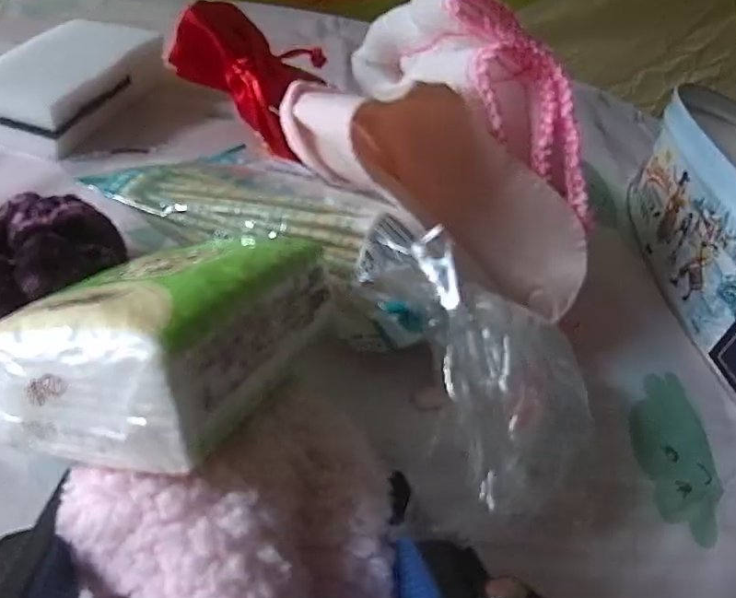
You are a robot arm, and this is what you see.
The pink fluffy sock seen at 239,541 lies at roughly 3.2 inches from the camera.
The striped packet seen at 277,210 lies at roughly 5.9 inches from the camera.
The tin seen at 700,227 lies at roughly 8.6 inches from the camera.
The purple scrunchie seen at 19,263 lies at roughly 4.5 inches from the camera.
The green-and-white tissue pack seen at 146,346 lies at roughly 3.0 inches from the camera.
